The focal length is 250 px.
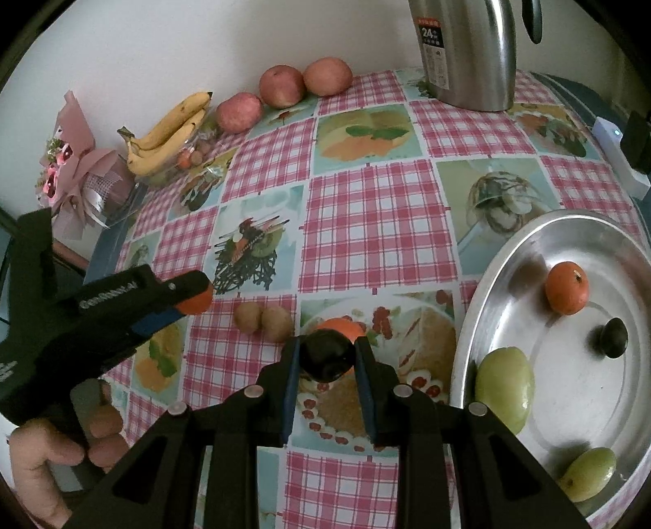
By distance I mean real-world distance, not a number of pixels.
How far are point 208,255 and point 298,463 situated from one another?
22.4 cm

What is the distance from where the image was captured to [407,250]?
18.0 cm

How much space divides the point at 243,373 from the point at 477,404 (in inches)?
6.85

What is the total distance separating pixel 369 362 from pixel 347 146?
22.9 centimetres

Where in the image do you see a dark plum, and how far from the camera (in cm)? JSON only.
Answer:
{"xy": [327, 355], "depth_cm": 10.7}

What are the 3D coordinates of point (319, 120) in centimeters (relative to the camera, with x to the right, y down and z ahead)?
(-0.8, -19.0, 29.3)

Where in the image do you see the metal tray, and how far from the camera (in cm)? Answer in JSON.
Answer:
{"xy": [510, 260], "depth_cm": 12.2}

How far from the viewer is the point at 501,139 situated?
0.19 metres

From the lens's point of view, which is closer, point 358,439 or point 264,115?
point 358,439

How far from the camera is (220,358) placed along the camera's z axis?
7.76 inches

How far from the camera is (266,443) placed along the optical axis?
61 mm

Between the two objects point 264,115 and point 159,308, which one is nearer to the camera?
point 159,308

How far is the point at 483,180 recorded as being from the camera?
0.18 metres

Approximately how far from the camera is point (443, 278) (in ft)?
0.53

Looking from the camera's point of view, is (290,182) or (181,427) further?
(290,182)

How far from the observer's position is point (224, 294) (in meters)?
0.23

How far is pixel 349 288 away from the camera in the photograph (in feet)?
0.60

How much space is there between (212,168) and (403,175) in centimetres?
28.5

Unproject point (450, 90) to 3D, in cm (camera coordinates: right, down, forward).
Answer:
(14.7, -20.9, 21.8)
